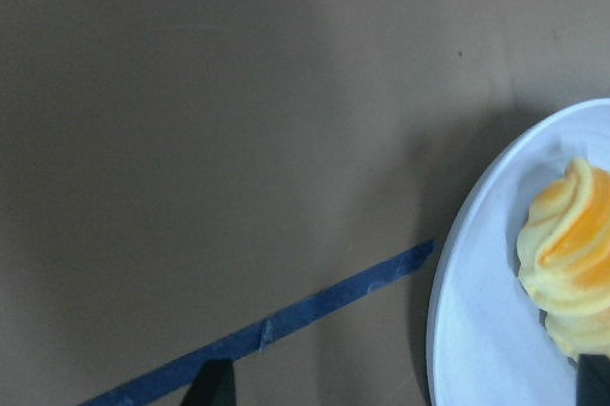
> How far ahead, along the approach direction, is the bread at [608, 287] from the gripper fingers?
approximately 0.069 meters
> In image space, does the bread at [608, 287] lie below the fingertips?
nope
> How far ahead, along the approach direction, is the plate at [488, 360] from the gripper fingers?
approximately 0.090 meters
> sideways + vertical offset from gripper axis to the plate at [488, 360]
0.046 meters right, 0.040 meters down
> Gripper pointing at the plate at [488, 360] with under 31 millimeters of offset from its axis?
nope
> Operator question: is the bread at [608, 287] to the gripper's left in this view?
nope
